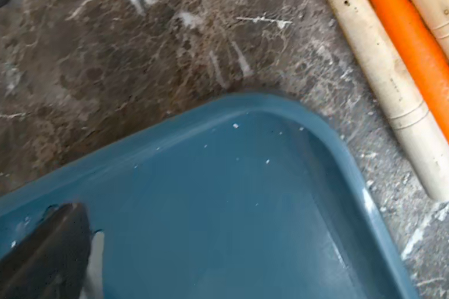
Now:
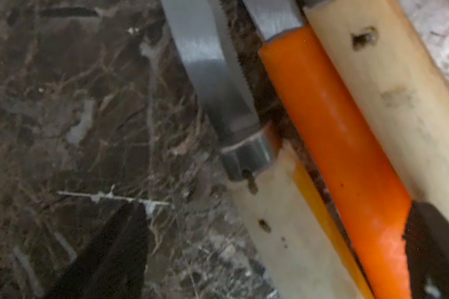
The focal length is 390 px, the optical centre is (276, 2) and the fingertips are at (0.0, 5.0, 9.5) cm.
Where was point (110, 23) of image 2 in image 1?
out of view
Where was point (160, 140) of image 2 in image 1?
out of view
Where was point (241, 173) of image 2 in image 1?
out of view
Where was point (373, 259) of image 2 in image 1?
[394, 28]
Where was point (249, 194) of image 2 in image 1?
out of view
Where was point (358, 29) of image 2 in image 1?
out of view
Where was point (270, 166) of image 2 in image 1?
out of view
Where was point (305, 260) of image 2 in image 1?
[366, 17]
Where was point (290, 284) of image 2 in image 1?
[359, 29]
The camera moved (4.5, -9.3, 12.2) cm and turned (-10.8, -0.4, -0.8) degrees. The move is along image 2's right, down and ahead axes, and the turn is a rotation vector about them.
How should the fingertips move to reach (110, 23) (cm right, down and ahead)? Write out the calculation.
Match in image 1: out of view, so can't triangulate
Depth: about 11.0 cm
Right of the camera = (x - centre x) * depth / focal length = (110 - 276) * 11.0 / 390 = -4.7 cm
Down from the camera = (y - centre y) * depth / focal length = (23 - 2) * 11.0 / 390 = 0.6 cm
From the fingertips = (right, down, depth) - fingertips = (-4.7, 0.6, 11.0) - (0.0, 5.0, 9.5) = (-4.7, -4.4, 1.5) cm
Between the fingers? no
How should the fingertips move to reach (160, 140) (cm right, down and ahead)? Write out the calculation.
Match in image 1: out of view, so can't triangulate
Depth: about 11.7 cm
Right of the camera: about -3.5 cm
Down from the camera: about 3.9 cm
From the fingertips = (right, down, depth) - fingertips = (-3.5, 3.9, 11.7) - (0.0, 5.0, 9.5) = (-3.5, -1.1, 2.2) cm
Between the fingers? no
